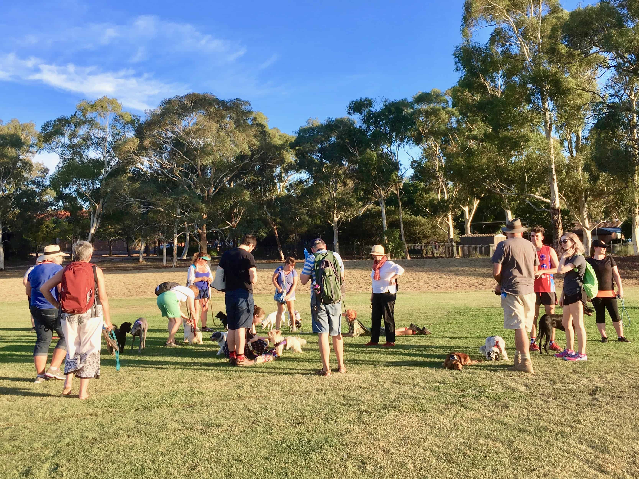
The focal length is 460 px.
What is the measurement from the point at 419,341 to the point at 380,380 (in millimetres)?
2810

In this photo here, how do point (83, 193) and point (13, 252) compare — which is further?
point (13, 252)

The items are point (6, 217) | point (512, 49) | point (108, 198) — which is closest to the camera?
point (512, 49)

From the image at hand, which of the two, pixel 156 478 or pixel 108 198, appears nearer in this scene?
pixel 156 478

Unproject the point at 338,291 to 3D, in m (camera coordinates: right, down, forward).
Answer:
(0.25, 0.69, 6.16)

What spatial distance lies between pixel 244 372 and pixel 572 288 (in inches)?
187

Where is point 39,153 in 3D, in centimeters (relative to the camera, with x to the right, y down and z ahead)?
(-2820, -870, 4662)

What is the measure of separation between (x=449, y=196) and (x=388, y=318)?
114ft

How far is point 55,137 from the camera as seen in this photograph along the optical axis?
140 feet

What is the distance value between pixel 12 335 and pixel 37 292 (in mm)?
5018

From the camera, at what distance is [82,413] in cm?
482

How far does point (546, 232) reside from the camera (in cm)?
4719

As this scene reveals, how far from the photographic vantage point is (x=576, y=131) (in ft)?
100.0

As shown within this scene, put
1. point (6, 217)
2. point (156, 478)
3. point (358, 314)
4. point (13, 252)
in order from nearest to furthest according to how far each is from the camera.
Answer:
point (156, 478), point (358, 314), point (6, 217), point (13, 252)

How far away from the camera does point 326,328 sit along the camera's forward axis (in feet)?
20.0

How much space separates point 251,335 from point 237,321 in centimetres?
94

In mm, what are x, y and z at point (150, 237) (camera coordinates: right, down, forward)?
(-16002, -145, 43719)

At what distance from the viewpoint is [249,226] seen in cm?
4216

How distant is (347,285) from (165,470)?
20.2m

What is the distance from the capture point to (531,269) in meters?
6.03

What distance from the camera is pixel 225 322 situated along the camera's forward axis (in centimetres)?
970

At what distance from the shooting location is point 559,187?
1206 inches

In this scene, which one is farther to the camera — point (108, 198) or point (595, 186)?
point (108, 198)
